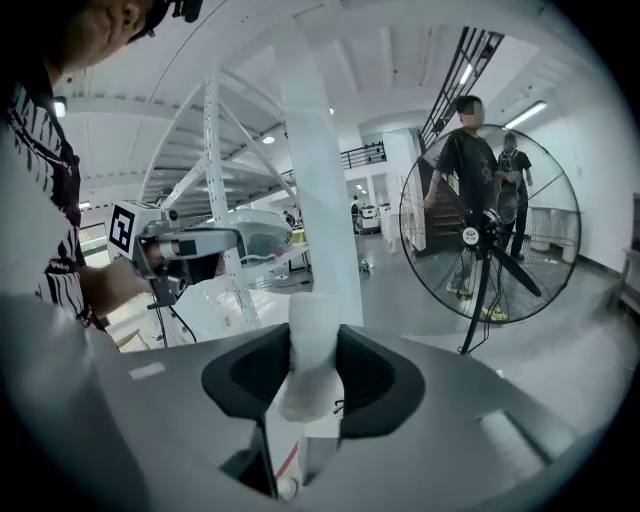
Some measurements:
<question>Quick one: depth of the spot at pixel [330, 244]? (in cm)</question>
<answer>78.3 cm</answer>
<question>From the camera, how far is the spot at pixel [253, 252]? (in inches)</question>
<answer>23.1 in</answer>
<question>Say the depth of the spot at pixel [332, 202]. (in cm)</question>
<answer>73.0 cm</answer>
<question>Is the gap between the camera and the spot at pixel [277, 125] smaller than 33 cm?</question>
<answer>No</answer>
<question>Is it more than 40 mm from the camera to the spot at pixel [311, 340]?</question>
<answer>Yes</answer>
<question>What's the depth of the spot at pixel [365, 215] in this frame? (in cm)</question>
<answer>510.7 cm</answer>
